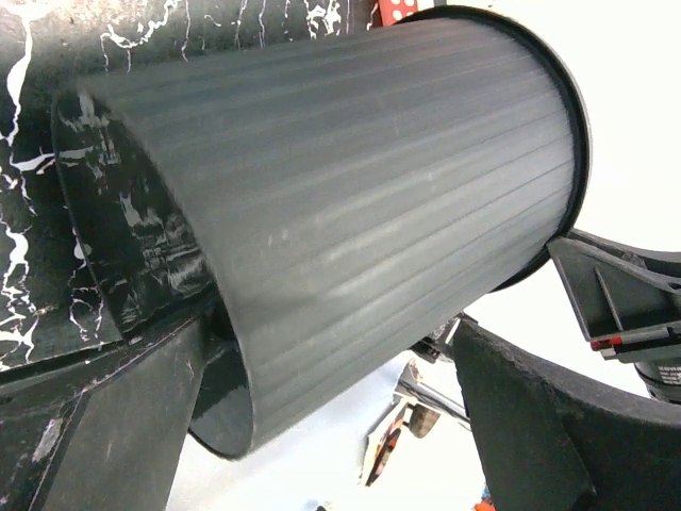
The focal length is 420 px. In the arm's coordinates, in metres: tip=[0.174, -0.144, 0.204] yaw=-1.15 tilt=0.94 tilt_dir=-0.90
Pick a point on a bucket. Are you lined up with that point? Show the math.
Bucket: pixel (363, 191)
Where the gripper would land if lowered straight down: (72, 168)
Error right in the image ~ 0.034 m
Error up in the image ~ 0.031 m (as if seen from straight overhead; perspective puts the point's pixel below the landing spot)
Image right, in the arm's axes = (cos(yaw), sin(yaw)) = (cos(-1.15), sin(-1.15)) = (0.408, -0.913)
Image up, in the arm's axes = (-sin(yaw), cos(yaw)) = (0.913, 0.408)
Move = error right * image right + error up * image up = 0.034 * (0.408, -0.913) + 0.031 * (0.913, 0.408) = (0.042, -0.018) m
Goal = tip + move = (0.174, -0.144) + (0.042, -0.018) = (0.216, -0.162) m
Length of the move = sqrt(0.042**2 + (-0.018)**2) = 0.046 m
Lined up (within 0.02 m)? 0.046 >= 0.02, so no
